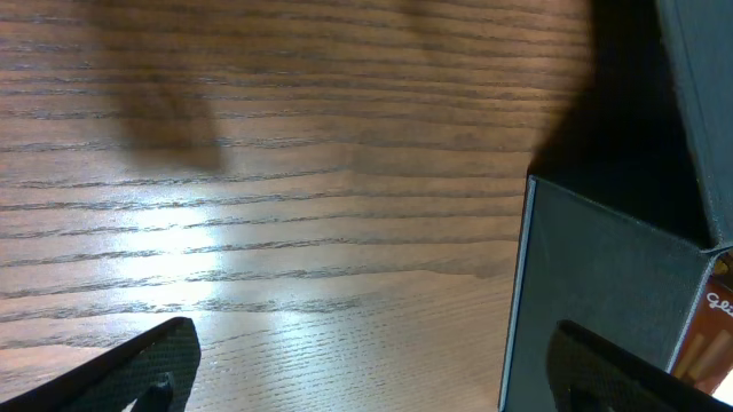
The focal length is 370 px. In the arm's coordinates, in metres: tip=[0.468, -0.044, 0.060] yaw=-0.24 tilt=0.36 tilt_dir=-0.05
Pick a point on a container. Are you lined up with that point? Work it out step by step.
Container: at (596, 275)
Spot straight below the gripper: (309, 228)
Error right in the picture ≈ 0.112 m
Error up in the picture ≈ -0.018 m
Picture right, in the arm's axes = (cos(yaw), sin(yaw)) = (cos(-0.24), sin(-0.24)) = (0.971, -0.238)
Picture up, in the arm's axes = (-sin(yaw), cos(yaw)) = (0.238, 0.971)
Move = error right · picture right + error up · picture up = 0.112 · (0.971, -0.238) + (-0.018) · (0.238, 0.971) = (0.104, -0.044) m
Goal = tip + move = (0.468, -0.044) + (0.104, -0.044) = (0.572, -0.088) m
Length of the move = √(0.104² + (-0.044)²) = 0.113 m
Lined up (within 0.02 m)? 0.113 ≥ 0.02, so no
